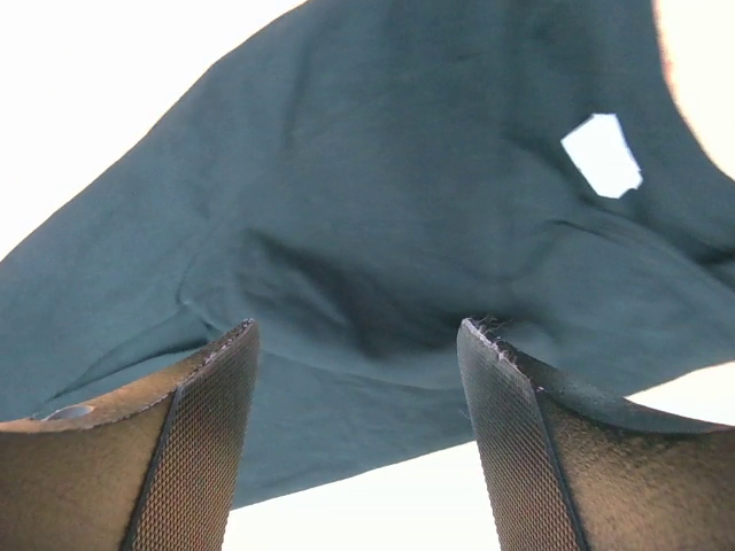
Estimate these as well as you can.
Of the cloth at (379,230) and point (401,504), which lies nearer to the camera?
the cloth at (379,230)
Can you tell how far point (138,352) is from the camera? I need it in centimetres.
32.0 cm
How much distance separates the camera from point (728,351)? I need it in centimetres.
21.6 cm
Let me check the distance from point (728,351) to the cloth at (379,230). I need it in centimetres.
18.5 cm
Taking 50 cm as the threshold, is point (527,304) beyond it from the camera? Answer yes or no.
no
